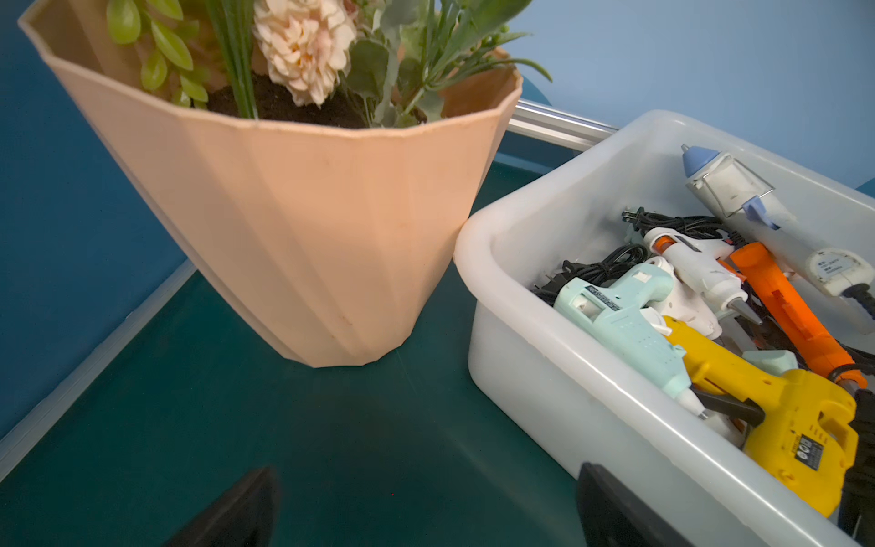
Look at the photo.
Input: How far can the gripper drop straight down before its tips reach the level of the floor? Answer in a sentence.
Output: The drop is 4.7 inches.
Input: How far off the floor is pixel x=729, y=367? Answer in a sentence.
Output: It's 2.8 inches up.
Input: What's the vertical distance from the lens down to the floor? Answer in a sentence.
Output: The camera is at 8.8 inches.
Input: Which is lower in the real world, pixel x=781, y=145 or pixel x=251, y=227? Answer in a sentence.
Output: It's pixel x=781, y=145.
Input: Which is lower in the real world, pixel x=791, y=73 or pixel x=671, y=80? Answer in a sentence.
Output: It's pixel x=671, y=80.
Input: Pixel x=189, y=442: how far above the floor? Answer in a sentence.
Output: Its height is 0.0 inches.
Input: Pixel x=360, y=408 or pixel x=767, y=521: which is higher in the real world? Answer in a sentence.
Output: It's pixel x=767, y=521.
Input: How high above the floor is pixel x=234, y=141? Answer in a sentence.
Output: It's 6.8 inches up.
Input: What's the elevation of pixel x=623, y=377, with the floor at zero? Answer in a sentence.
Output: Its height is 4.8 inches.
